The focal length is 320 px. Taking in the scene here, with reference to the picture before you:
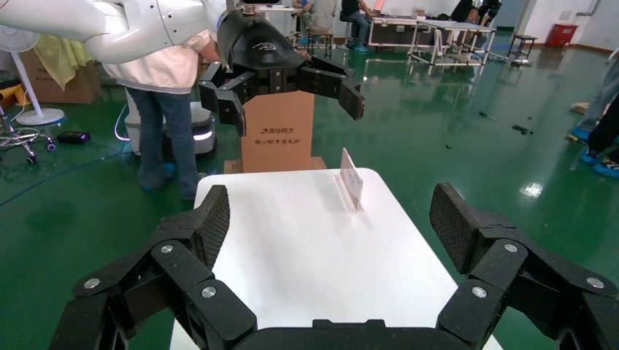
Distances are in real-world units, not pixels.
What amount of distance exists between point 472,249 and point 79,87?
3791 mm

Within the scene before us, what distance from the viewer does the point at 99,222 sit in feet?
5.726

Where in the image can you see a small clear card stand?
(352, 179)

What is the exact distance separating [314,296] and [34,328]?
1.343 m

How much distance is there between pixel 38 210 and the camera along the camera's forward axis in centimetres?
182.6

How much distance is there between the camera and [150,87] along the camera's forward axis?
55.22 inches

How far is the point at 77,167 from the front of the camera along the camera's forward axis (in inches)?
87.52

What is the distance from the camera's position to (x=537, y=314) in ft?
0.317

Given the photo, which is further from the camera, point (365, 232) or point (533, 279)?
point (365, 232)

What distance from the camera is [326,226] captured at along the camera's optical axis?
71.0 centimetres

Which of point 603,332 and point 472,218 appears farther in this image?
point 472,218

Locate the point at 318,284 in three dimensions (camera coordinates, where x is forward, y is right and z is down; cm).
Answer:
(58.3, 1.3, 19.5)

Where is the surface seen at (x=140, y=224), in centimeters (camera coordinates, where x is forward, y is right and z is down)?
(172.5, -93.2, 24.9)

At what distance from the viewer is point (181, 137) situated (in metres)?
1.629

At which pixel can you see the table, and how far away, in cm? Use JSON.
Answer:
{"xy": [306, 241], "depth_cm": 67.2}

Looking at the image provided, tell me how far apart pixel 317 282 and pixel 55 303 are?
1.363m

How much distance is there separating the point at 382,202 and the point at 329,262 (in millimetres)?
230

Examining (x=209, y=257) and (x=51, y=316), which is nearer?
(x=209, y=257)

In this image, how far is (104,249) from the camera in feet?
5.142

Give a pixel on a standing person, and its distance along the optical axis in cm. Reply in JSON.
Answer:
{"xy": [164, 109], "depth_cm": 154.0}
